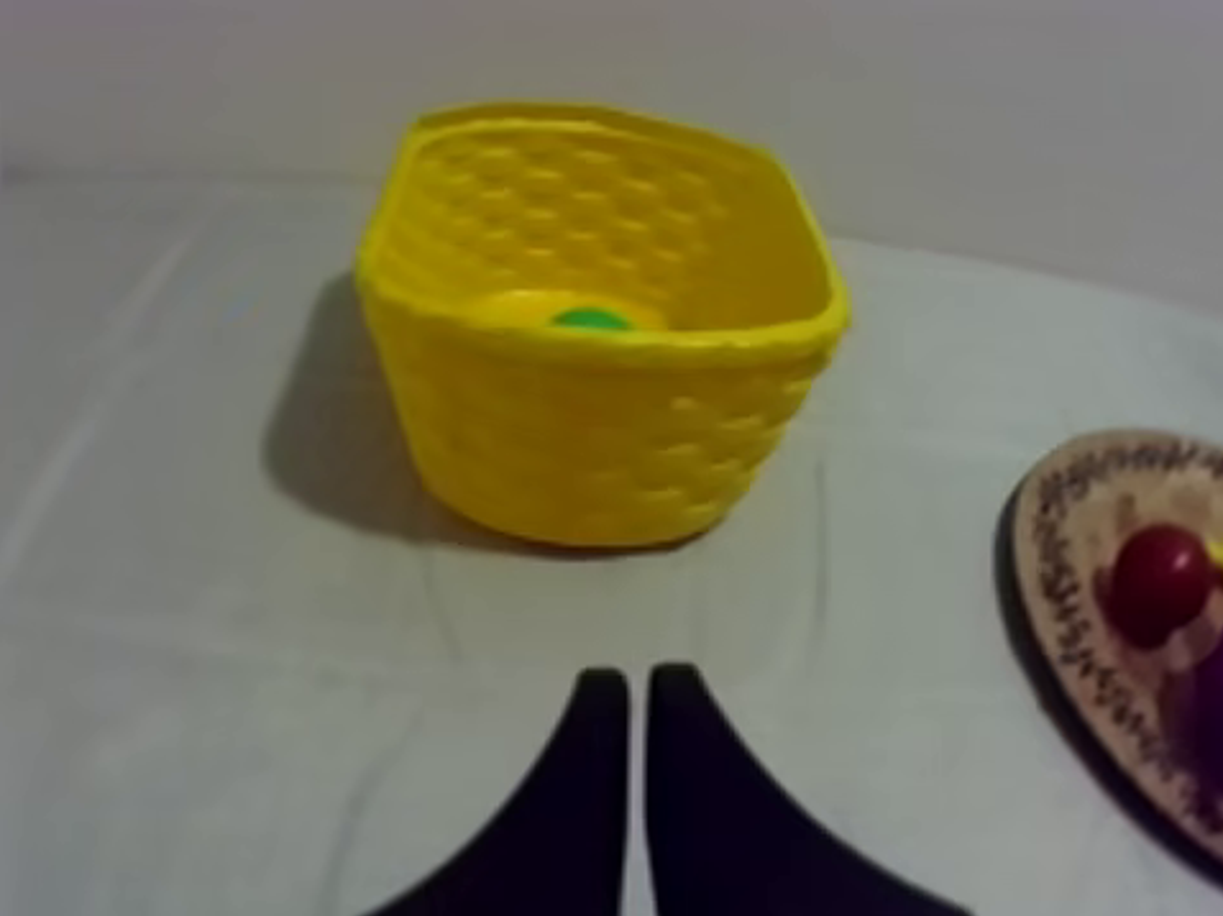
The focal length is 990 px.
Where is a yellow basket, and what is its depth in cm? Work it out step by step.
Pixel: (594, 436)
Edges: (357, 275), (811, 379)
Apparent size = sqrt((811 - 357)**2 + (379 - 275)**2) = 466 px
Actual size ~ 17.2 cm
Depth = focal length * actual size / apparent size = 990 * 17.2 / 466 = 36.5 cm
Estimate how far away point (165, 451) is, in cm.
42.1
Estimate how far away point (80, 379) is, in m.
0.453
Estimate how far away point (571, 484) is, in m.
0.374
